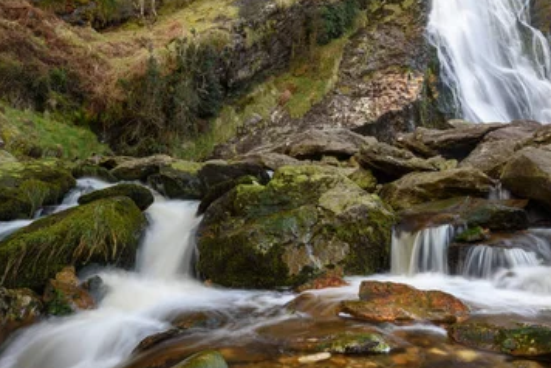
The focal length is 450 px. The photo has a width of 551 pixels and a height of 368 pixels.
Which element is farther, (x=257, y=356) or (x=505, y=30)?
(x=505, y=30)

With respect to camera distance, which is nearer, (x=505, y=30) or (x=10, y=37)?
(x=10, y=37)

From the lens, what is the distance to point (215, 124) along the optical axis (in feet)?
50.2

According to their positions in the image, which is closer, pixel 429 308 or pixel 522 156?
pixel 429 308

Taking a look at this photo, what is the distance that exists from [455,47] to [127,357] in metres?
16.9

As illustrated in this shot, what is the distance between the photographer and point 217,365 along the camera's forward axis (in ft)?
8.09

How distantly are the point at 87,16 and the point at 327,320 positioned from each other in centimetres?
1835

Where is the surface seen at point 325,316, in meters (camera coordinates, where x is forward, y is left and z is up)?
(3.90, -0.42, -1.11)

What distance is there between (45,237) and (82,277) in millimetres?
622

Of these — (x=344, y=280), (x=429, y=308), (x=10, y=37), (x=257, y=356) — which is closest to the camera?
(x=257, y=356)

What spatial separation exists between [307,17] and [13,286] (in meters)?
15.3

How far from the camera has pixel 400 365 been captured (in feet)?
9.37

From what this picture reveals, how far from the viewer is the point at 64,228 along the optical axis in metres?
5.07

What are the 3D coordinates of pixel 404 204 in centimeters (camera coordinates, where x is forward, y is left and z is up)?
(695, -194, -30)

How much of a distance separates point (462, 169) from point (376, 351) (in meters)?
4.74

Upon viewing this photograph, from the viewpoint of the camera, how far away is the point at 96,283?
489 cm

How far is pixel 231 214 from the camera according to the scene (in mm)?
5885

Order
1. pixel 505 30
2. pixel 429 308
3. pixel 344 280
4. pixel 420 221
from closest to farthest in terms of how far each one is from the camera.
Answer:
1. pixel 429 308
2. pixel 344 280
3. pixel 420 221
4. pixel 505 30

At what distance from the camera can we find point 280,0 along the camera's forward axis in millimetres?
17052

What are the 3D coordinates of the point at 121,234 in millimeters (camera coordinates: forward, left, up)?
(5588, 1960, -632)

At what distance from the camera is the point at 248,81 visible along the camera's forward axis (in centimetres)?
1610

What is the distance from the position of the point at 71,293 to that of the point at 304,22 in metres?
15.0

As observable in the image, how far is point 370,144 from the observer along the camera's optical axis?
33.3ft
